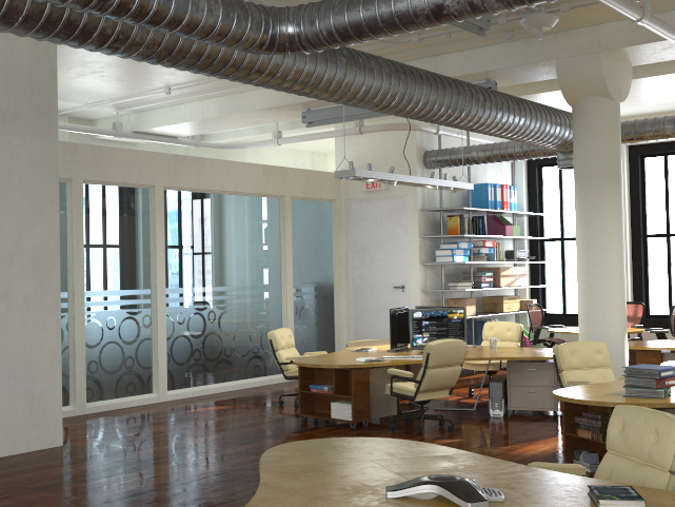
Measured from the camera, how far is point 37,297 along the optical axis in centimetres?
936

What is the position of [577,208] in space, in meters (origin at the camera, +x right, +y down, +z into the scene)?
(2.74, -0.53, 11.21)

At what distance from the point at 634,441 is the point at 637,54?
6826mm

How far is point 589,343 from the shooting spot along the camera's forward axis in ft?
32.4

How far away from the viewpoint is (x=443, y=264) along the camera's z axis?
15640 millimetres

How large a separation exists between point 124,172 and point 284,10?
20.5 ft

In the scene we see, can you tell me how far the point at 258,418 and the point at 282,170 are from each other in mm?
5166

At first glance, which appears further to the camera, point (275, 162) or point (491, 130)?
point (275, 162)

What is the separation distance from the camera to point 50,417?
945 centimetres

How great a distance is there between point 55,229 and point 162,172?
3.59 m

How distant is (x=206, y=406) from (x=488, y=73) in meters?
5.59

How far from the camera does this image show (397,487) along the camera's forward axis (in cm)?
437

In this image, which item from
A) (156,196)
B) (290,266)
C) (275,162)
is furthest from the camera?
(275,162)

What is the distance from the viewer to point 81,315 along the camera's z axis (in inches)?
462

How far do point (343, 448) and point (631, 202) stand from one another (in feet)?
43.9

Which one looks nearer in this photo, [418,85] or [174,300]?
[418,85]

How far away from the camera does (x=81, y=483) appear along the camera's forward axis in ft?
25.7

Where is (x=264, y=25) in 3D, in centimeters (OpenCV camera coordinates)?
(-52, -161, 658)

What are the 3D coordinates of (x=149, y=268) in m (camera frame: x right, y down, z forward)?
(-2.64, 0.21, 12.85)

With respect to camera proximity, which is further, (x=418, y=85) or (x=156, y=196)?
(x=156, y=196)

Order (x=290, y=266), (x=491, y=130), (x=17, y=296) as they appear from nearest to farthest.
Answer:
1. (x=17, y=296)
2. (x=491, y=130)
3. (x=290, y=266)

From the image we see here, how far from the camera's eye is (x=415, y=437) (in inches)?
397

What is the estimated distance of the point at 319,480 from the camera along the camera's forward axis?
470cm
